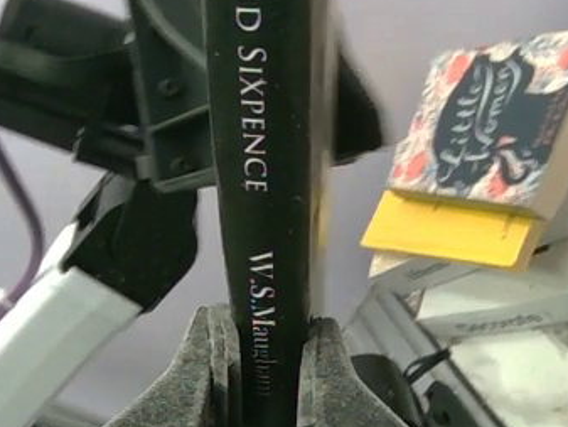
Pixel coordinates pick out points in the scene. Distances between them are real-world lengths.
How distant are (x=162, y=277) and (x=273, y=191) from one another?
1.021 feet

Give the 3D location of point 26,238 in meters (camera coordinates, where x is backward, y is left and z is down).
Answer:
(-0.697, 0.244, 0.024)

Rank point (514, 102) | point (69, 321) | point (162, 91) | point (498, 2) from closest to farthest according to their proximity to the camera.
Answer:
point (162, 91), point (69, 321), point (514, 102), point (498, 2)

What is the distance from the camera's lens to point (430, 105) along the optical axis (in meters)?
0.635

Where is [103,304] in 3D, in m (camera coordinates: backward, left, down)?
(-0.418, 0.103, 0.052)

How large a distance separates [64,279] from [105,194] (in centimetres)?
5.2

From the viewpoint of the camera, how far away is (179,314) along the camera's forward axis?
0.789 meters

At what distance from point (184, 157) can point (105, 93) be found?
101mm

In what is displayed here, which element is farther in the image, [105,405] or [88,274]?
[105,405]

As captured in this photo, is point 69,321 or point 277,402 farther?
point 69,321

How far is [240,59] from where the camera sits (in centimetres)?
10.0

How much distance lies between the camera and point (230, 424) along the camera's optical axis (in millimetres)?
103

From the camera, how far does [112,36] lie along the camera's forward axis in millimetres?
359

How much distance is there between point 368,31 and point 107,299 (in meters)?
0.424

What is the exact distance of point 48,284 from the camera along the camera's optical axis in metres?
0.417

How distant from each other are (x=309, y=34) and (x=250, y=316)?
0.158 feet

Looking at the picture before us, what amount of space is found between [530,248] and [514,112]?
0.330 ft

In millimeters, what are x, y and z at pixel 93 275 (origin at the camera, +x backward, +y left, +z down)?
(-409, 106, 35)

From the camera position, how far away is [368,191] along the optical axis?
2.559ft

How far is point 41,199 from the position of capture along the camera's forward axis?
0.707 meters

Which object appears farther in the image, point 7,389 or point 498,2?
point 498,2

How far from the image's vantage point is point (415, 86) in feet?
2.465

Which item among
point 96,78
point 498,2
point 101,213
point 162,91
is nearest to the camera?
point 162,91
